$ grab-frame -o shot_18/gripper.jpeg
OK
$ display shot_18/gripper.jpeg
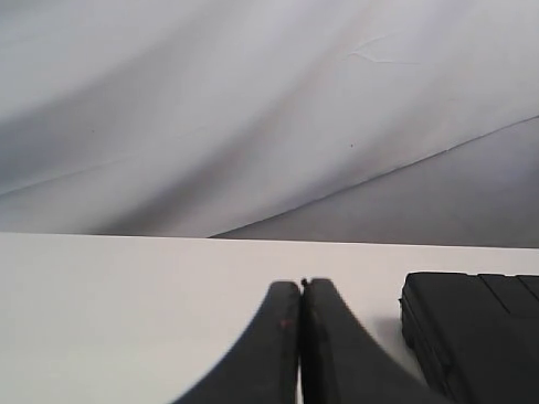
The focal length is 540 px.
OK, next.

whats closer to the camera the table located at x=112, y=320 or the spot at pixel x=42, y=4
The table located at x=112, y=320.
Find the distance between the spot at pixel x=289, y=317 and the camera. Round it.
10 cm.
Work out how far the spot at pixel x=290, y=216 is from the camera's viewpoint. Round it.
97 cm.
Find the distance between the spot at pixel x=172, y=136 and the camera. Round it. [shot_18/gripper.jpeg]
89 cm.
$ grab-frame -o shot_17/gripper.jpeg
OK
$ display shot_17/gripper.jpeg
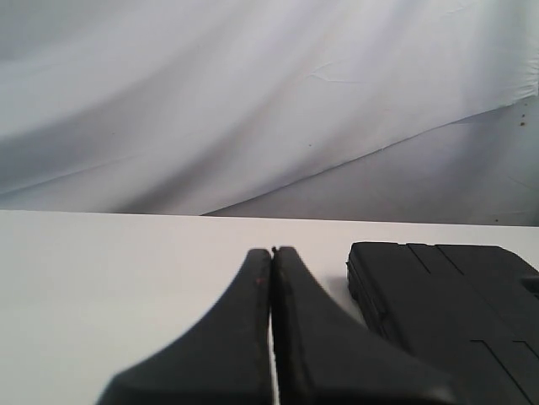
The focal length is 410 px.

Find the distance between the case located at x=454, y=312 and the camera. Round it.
41 cm.
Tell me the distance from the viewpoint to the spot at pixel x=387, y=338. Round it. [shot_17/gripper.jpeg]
39 cm.
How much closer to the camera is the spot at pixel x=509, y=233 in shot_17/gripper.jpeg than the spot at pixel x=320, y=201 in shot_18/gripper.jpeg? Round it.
24 cm.
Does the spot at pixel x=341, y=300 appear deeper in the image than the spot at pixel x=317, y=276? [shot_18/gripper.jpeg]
Nope.
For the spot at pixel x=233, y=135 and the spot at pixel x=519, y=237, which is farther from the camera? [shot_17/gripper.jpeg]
The spot at pixel x=233, y=135.
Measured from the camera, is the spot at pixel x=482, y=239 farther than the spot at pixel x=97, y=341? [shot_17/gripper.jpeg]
Yep.
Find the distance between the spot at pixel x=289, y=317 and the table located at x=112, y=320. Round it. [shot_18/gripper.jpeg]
48 cm.
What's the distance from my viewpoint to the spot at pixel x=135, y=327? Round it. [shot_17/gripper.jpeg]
44 cm.
